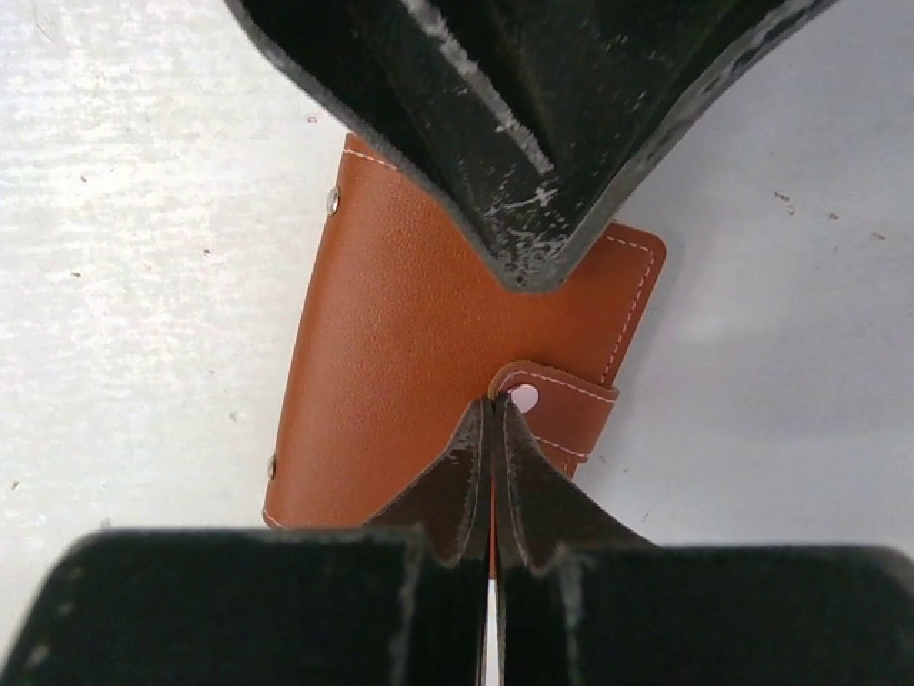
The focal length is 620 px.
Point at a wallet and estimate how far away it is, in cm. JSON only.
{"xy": [420, 339], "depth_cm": 14.9}
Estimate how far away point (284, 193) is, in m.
0.151
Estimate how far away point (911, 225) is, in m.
0.168
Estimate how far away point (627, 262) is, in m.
0.147
